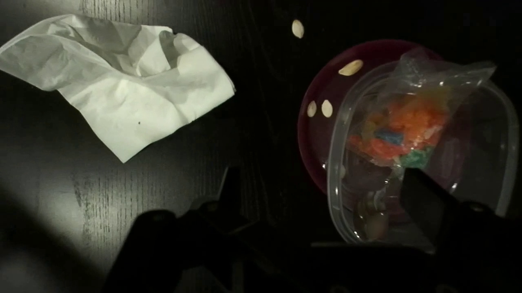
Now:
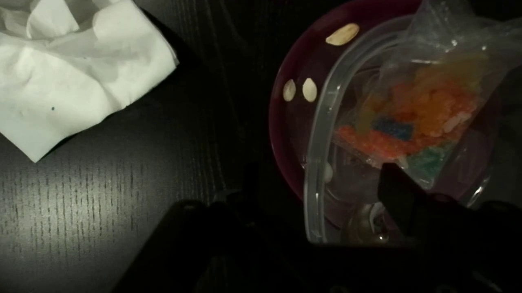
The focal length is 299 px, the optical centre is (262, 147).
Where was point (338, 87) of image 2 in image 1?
[350, 108]
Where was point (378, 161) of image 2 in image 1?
[379, 161]
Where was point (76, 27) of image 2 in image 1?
[169, 68]
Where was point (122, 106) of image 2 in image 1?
[189, 121]
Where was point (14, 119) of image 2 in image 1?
[112, 130]
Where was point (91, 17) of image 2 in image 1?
[175, 59]
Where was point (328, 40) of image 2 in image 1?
[340, 71]
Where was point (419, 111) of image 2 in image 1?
[407, 124]
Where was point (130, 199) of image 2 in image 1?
[191, 190]
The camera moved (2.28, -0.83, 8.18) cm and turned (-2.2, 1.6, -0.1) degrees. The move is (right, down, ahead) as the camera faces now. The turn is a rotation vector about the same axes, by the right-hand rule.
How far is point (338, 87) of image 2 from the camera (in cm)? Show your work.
Same point in image 1: (350, 108)
Lens distortion: small
With the camera's turn undone = (350, 108) rotated by (2.2, -1.6, 0.1) degrees = (342, 97)
Disparity in y = 97 - 87 = 10 px
Pixels from centre = 97 - 147 = -50 px
Depth = (focal length · move down - pixels from centre · move ahead) / disparity = (299 · (-0.83) - (-50) · 8.18) / 10 = (-248.17 - (-409)) / 10 = 160.83 / 10 = 16.1 cm
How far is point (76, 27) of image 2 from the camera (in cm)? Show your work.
Same point in image 1: (169, 68)
Lens distortion: small
With the camera's turn undone = (169, 68) rotated by (2.2, -1.6, 0.1) degrees = (159, 55)
Disparity in x = 159 - 76 = 83 px
Pixels from centre = 159 - 262 = -103 px
Depth = (focal length · move right - pixels from centre · move ahead) / disparity = (299 · 2.28 - (-103) · 8.18) / 83 = (681.72 - (-842.54)) / 83 = 1524.26 / 83 = 18.4 cm
